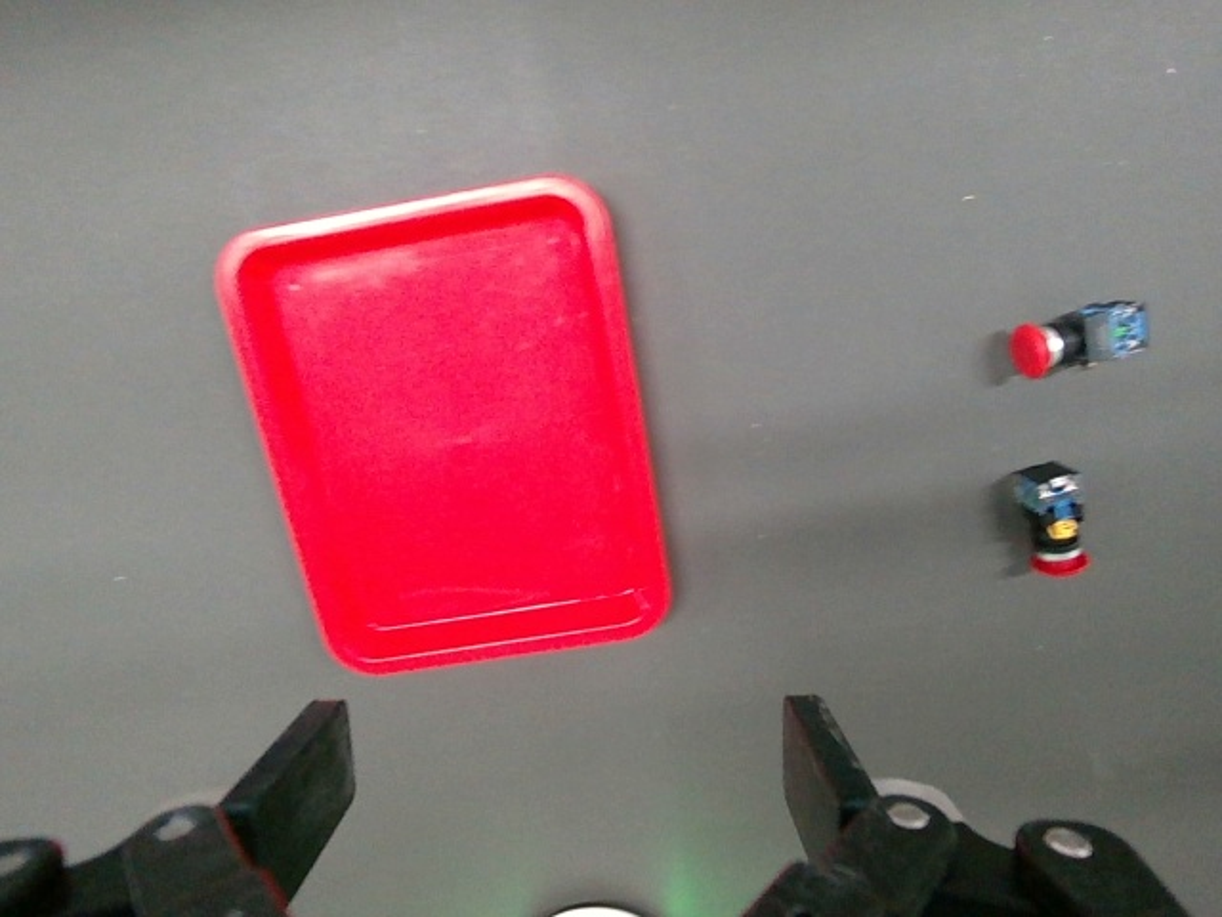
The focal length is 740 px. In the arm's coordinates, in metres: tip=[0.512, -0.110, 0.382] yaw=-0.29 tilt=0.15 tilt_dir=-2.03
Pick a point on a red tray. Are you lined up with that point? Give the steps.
Red tray: at (434, 354)
Going straight down, the gripper lands at: (615, 431)
Offset right in the picture ~ -0.130 m
Offset up in the picture ~ 0.055 m
Picture right, in the arm's axes = (cos(yaw), sin(yaw)) = (cos(-0.29), sin(-0.29)) = (0.958, -0.286)
Picture up, in the arm's axes = (-sin(yaw), cos(yaw)) = (0.286, 0.958)
Move = offset right * picture right + offset up * picture up = -0.130 * (0.958, -0.286) + 0.055 * (0.286, 0.958) = (-0.109, 0.090) m
Goal = tip + move = (0.512, -0.110) + (-0.109, 0.090) = (0.403, -0.020) m
Distance to move = sqrt((-0.109)**2 + 0.090**2) = 0.141 m
Lined up (within 0.02 m)? 0.141 >= 0.02, so no
